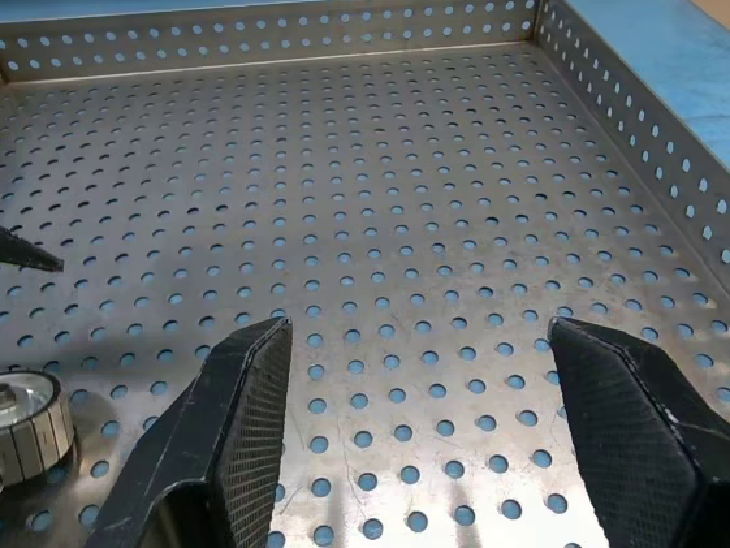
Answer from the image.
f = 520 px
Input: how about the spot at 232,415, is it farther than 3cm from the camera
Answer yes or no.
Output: Yes
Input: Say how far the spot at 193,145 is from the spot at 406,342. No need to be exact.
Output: 19cm
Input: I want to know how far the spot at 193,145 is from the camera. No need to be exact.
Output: 30cm
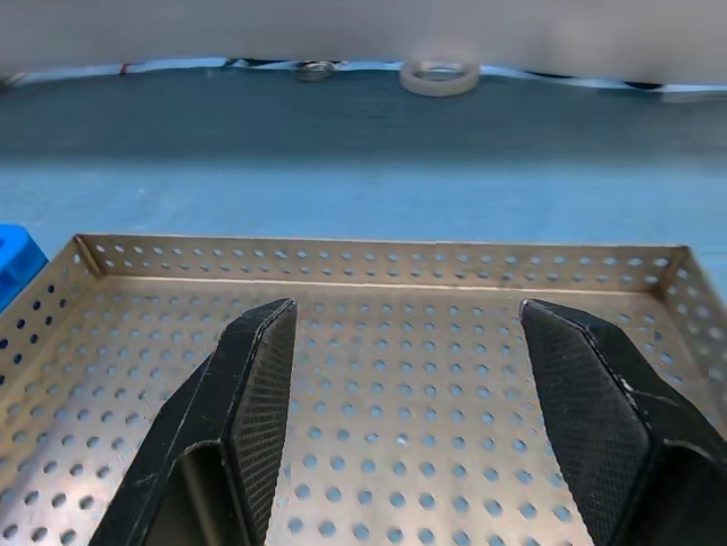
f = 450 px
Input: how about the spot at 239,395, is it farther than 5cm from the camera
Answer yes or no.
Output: Yes
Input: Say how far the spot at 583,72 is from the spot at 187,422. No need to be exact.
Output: 58cm
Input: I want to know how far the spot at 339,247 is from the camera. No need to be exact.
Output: 29cm
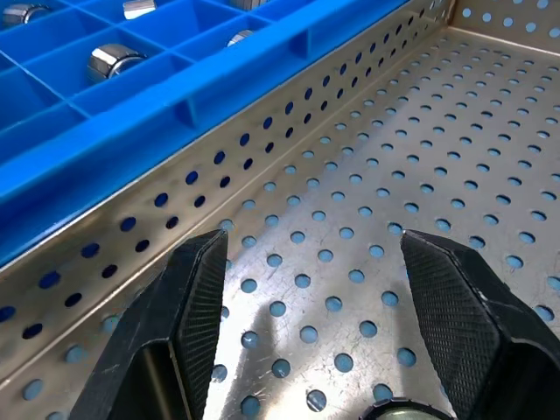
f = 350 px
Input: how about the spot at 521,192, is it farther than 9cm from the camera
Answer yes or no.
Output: Yes
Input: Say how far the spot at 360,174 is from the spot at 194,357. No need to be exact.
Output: 14cm
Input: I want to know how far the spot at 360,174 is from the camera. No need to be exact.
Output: 18cm
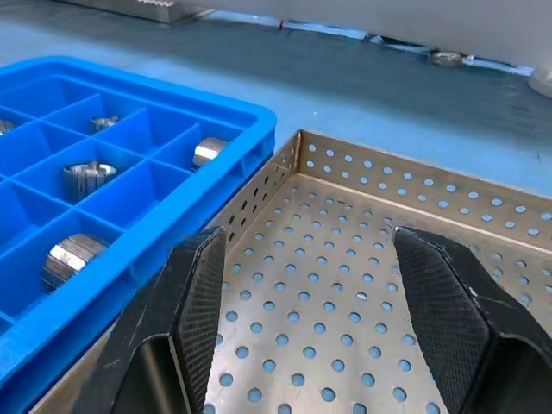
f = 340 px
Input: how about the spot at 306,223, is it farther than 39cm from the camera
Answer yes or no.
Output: No
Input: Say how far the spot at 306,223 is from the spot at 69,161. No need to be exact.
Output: 17cm
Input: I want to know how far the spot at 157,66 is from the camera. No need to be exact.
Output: 45cm
